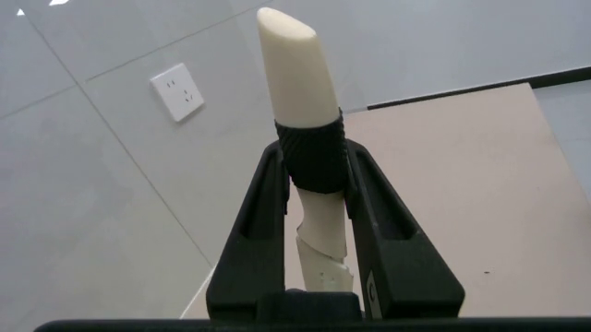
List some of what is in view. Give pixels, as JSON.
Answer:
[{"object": "white utensil", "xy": [291, 64]}]

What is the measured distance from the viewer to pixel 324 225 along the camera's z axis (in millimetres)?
123

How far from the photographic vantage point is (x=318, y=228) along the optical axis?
12.4 centimetres
